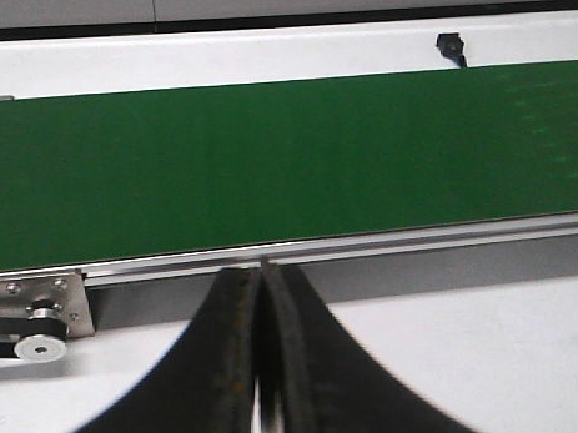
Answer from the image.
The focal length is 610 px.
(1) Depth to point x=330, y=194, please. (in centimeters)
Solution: 38.4 centimeters
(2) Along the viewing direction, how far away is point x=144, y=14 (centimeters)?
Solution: 58.9 centimeters
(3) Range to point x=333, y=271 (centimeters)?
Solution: 43.2 centimeters
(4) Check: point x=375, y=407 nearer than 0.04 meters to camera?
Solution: no
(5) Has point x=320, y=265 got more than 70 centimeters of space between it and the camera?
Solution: no
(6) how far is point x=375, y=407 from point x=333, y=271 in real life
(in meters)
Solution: 0.361 meters
